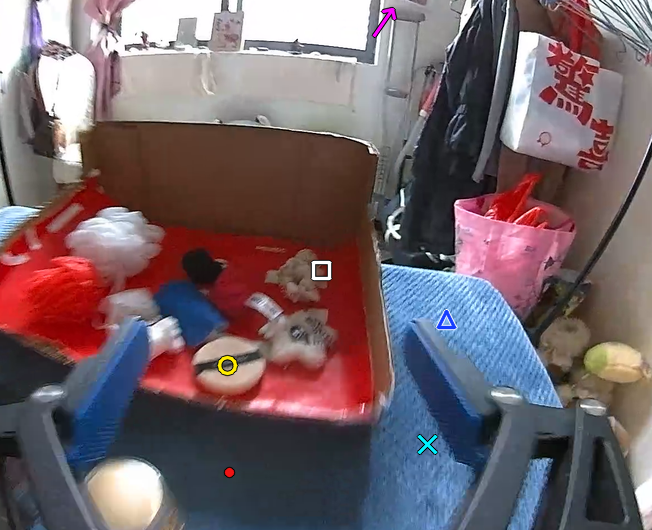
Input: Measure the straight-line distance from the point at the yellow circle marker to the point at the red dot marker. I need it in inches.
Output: About 3.4 inches.
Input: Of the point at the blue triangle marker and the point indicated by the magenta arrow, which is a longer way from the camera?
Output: The point indicated by the magenta arrow.
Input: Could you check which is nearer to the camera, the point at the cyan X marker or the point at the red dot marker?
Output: The point at the red dot marker.
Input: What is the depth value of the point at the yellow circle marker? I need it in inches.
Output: About 10.0 inches.
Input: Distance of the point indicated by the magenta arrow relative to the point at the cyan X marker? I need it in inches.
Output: About 70.6 inches.
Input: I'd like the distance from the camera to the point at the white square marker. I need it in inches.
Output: About 14.5 inches.
